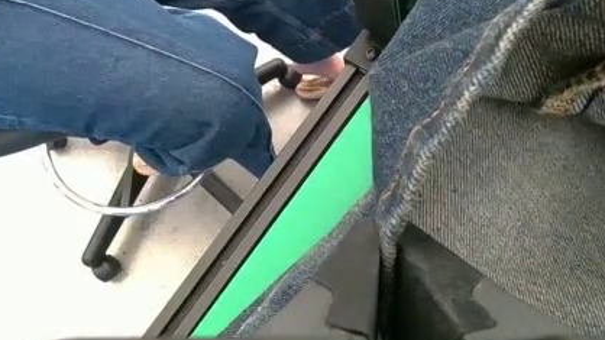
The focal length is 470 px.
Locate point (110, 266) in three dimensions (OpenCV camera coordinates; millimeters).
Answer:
(-463, 236, 1158)

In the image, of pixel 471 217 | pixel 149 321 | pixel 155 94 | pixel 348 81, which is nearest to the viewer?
pixel 471 217

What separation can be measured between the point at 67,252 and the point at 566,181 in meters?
1.305

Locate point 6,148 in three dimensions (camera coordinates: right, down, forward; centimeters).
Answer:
(-38.9, -2.9, 63.5)

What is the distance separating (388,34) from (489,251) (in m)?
0.146

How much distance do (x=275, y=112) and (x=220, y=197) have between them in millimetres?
267

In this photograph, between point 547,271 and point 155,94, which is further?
point 155,94

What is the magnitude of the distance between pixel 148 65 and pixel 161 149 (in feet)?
0.313

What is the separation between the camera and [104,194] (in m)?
1.175

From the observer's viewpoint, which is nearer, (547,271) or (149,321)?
(547,271)

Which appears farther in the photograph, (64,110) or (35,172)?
(35,172)

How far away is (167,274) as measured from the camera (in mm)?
1148

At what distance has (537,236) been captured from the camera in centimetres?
14.0

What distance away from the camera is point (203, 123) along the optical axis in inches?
20.68

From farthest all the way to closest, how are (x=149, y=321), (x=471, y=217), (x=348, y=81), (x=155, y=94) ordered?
(x=149, y=321)
(x=155, y=94)
(x=348, y=81)
(x=471, y=217)

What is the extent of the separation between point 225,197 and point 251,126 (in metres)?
0.574

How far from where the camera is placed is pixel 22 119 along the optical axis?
0.543 m

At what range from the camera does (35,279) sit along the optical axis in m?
1.229

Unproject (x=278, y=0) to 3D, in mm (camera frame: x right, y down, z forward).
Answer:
(-36, -267, 737)

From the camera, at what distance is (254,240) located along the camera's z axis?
24.4 cm

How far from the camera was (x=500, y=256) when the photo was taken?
0.452ft

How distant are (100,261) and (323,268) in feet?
3.919

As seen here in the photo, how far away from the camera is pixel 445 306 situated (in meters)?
0.065
